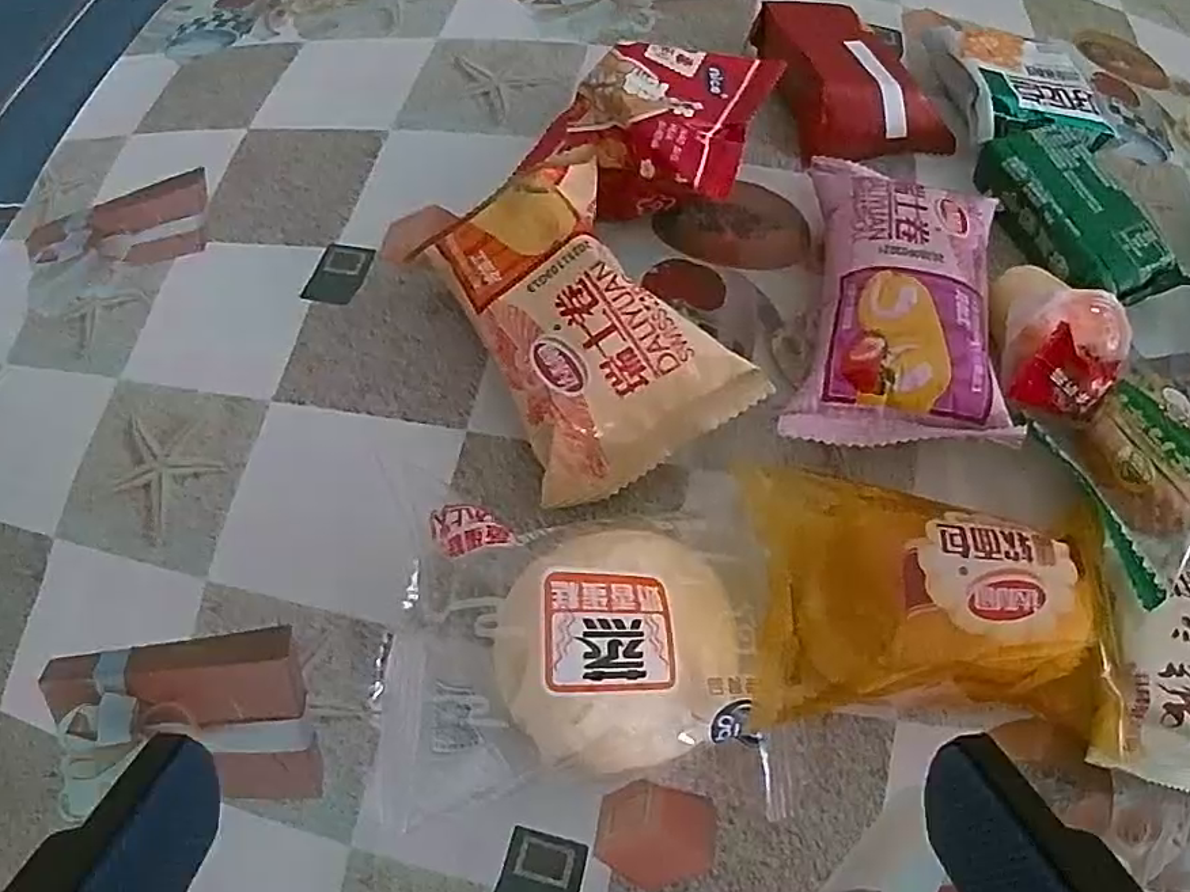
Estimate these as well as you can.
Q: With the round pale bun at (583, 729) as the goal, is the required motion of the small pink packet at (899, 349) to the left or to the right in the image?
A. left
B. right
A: A.
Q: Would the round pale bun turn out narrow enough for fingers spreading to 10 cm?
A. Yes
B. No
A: A.
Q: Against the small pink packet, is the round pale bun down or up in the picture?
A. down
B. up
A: A.
